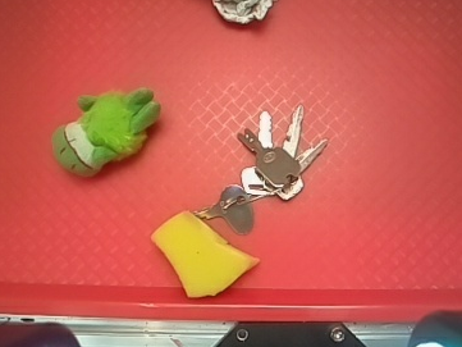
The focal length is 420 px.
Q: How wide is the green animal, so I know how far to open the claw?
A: 4.5 cm.
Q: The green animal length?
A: 7.1 cm.
